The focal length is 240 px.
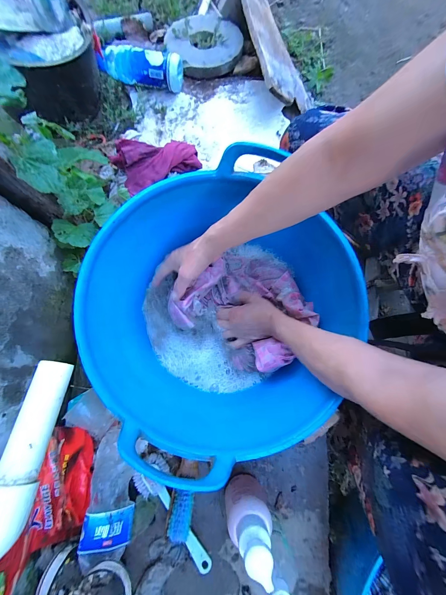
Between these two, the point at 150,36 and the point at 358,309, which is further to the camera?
the point at 150,36

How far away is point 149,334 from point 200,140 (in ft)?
1.60

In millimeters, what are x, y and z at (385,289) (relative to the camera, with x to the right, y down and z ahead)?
(388, -19, 584)

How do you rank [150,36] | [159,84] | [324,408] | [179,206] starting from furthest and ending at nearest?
[150,36]
[159,84]
[179,206]
[324,408]

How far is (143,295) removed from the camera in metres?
0.46

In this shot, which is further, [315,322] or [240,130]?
[240,130]

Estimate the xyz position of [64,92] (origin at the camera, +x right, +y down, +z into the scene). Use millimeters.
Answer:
(-331, -428, 511)

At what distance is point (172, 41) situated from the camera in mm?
638

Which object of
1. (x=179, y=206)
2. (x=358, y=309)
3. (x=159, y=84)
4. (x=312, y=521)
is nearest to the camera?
(x=358, y=309)

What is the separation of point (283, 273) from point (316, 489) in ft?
1.36

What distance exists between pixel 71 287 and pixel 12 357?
0.546 ft

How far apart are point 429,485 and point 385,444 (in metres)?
0.06

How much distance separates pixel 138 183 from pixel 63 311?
29.7 centimetres

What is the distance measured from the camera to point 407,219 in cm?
35.5

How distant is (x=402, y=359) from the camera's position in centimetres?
24.5

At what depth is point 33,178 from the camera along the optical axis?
0.34m

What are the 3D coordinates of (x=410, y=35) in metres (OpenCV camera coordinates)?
(0.588, -0.823, 0.768)

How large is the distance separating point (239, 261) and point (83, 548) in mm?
522

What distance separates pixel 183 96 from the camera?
0.64 m

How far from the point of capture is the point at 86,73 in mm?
503

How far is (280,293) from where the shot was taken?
0.45 m

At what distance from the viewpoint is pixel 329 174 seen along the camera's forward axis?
0.815ft

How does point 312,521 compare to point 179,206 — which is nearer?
point 179,206
